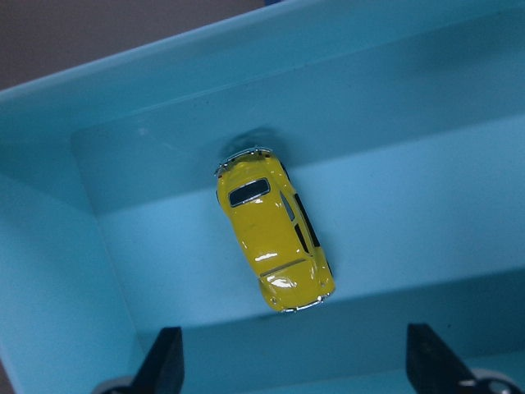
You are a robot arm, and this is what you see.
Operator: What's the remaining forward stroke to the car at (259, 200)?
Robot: 6.7 centimeters
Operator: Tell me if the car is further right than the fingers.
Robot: No
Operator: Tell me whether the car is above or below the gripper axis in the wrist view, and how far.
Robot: 4.8 centimeters up
